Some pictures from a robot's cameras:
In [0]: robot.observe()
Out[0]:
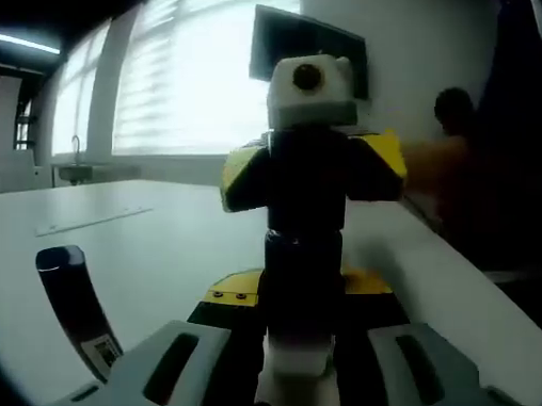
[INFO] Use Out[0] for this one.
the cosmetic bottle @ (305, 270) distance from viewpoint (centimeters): 9.1
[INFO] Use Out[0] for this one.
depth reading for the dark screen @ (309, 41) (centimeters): 82.3
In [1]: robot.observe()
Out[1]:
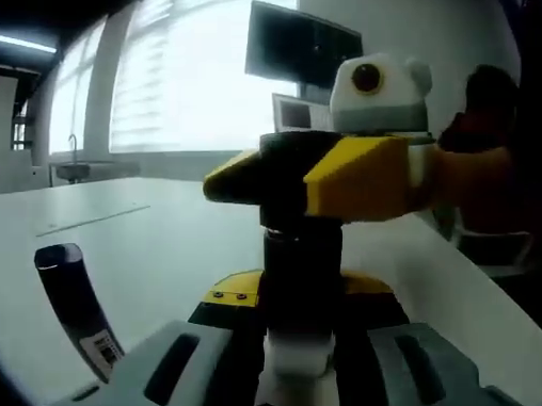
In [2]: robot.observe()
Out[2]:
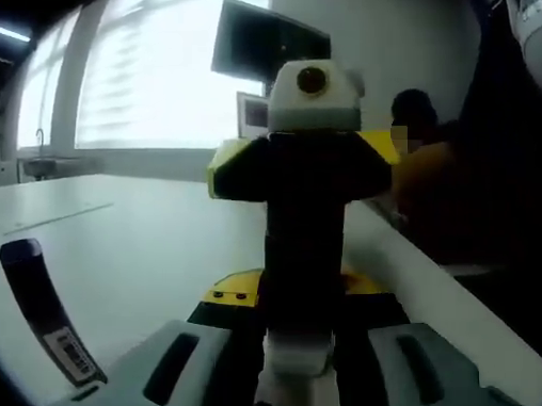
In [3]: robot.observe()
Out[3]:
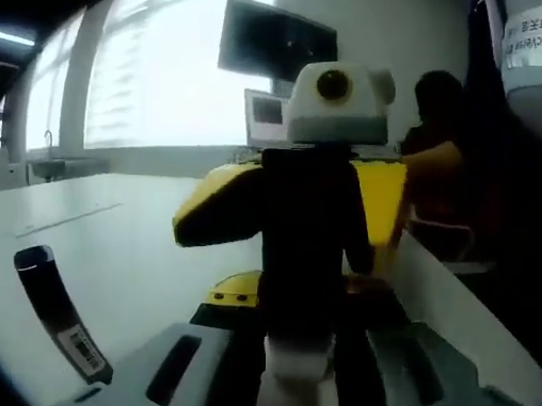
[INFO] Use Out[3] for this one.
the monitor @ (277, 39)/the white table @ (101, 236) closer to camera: white table
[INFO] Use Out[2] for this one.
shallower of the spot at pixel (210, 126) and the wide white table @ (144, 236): wide white table @ (144, 236)
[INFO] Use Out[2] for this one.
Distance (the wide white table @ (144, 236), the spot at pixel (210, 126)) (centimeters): 111.0
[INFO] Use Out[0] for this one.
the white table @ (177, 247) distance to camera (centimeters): 28.9
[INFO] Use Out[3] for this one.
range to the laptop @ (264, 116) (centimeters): 93.3
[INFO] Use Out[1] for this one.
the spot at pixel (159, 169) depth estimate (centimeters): 155.1
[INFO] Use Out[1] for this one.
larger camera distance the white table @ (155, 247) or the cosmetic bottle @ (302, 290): white table
